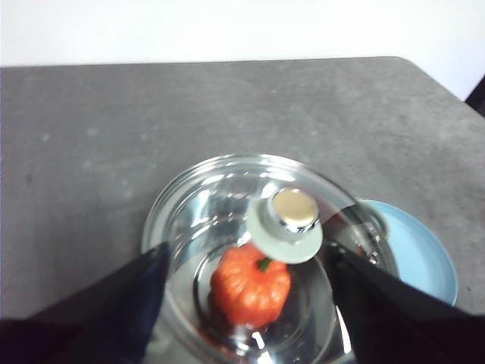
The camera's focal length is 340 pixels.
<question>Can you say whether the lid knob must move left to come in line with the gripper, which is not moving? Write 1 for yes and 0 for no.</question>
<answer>1</answer>
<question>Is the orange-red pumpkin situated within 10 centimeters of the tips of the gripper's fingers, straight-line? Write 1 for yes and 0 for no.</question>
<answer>0</answer>
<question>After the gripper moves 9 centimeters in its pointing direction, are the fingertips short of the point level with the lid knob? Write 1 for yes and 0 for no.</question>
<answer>1</answer>
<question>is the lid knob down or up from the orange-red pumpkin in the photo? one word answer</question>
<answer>up</answer>
